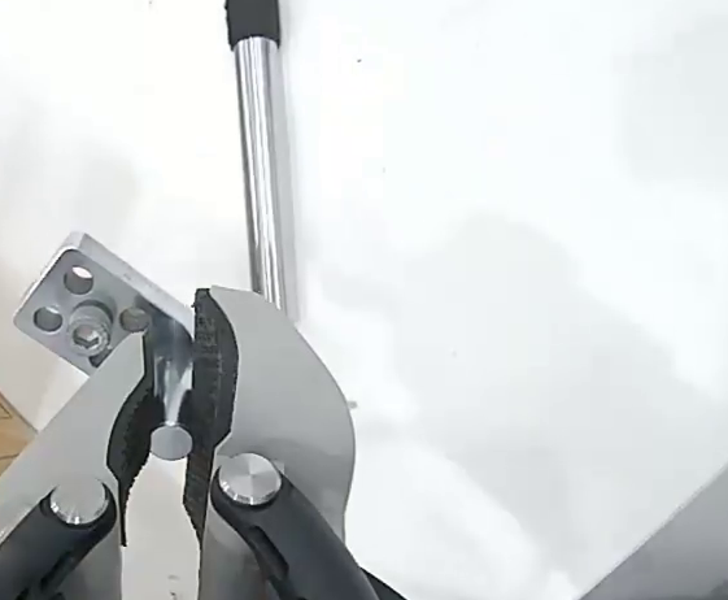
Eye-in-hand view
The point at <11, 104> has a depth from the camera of 0.301 m.
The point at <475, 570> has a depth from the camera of 0.201 m.
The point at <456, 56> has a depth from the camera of 0.207 m.
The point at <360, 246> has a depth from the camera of 0.219 m.
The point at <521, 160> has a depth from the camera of 0.199 m.
